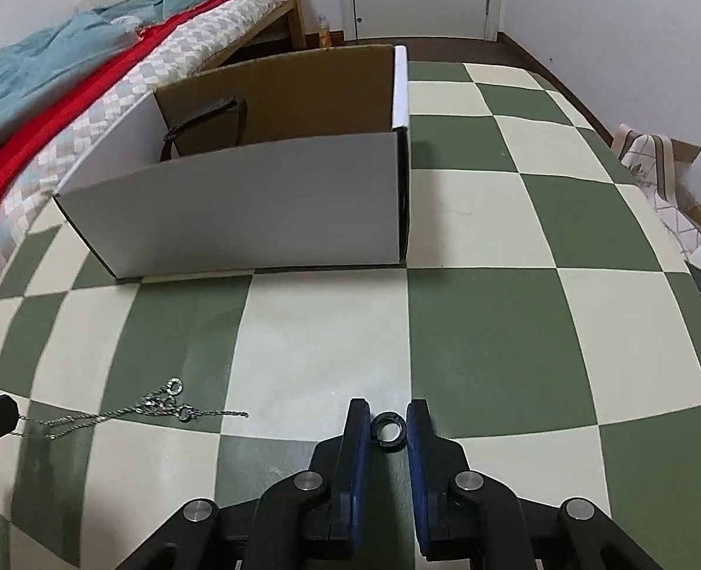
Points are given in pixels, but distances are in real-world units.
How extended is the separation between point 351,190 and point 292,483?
0.10 meters

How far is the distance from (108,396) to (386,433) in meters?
0.14

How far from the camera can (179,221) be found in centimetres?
15.3

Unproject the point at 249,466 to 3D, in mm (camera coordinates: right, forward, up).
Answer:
(-40, 122, -68)

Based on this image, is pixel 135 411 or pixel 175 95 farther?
pixel 175 95

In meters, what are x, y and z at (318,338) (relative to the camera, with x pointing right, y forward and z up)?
(-0.014, 0.152, -0.022)

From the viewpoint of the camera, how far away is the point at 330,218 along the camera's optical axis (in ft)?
0.49

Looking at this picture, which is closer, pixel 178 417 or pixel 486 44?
pixel 178 417

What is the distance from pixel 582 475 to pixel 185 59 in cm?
91.3

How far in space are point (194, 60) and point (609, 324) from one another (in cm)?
89.0

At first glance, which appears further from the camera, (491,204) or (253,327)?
(491,204)

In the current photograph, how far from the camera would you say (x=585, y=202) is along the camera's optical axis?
0.19 metres

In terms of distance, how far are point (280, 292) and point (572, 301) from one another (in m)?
0.14

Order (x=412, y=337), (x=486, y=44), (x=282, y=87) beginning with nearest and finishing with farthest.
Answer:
1. (x=412, y=337)
2. (x=282, y=87)
3. (x=486, y=44)

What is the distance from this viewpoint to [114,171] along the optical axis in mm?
184

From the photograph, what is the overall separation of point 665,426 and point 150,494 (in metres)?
0.22

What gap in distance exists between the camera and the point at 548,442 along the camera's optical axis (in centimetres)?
11.2

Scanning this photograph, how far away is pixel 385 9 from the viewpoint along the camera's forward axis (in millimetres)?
1694

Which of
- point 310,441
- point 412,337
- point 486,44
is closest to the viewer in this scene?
point 310,441

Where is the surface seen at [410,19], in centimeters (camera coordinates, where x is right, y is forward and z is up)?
(30.7, 173.7, 162.0)

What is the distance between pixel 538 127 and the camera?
24.3cm

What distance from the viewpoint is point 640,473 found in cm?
9.4

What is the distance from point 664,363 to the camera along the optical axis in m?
0.12
